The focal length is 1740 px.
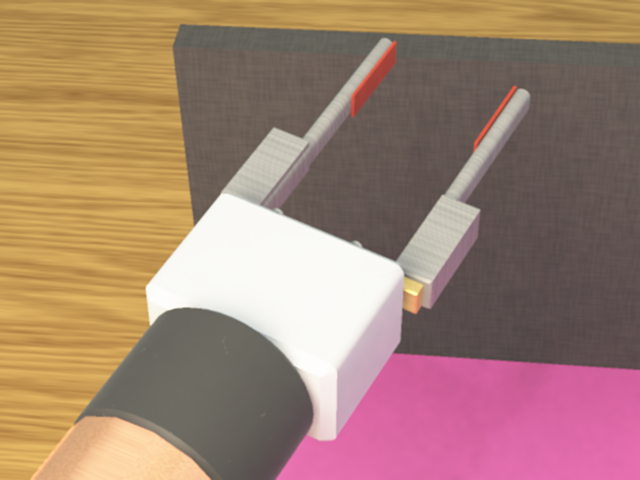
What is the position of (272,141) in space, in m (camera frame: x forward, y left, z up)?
(0.701, 0.019, 0.040)

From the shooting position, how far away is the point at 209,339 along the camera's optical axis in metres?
0.601

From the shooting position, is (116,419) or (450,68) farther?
(450,68)

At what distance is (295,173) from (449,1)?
171.0 cm

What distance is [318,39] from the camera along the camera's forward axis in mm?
863

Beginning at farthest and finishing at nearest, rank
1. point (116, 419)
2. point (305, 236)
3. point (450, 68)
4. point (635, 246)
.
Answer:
point (635, 246)
point (450, 68)
point (305, 236)
point (116, 419)

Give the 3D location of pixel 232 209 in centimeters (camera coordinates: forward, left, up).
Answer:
(65.6, 3.3, 1.1)

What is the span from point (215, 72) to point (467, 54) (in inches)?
4.98

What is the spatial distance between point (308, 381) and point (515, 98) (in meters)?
0.174

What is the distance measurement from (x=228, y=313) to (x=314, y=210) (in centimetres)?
30.4

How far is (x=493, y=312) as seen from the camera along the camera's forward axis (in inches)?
37.48

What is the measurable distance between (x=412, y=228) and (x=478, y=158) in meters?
0.225

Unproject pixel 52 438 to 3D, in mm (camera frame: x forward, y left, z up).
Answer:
(1794, 276, -205)

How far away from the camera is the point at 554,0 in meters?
2.362

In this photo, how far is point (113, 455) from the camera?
0.570 m

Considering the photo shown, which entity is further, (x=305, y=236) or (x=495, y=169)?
(x=495, y=169)

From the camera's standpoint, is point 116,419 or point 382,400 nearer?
point 116,419

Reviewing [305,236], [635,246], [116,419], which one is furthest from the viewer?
[635,246]

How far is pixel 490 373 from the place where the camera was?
96.8 centimetres

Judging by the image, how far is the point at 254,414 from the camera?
1.946 ft

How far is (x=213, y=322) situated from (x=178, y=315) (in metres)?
0.015

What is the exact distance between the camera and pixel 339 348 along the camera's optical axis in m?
0.612

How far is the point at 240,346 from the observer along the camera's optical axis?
0.601 metres
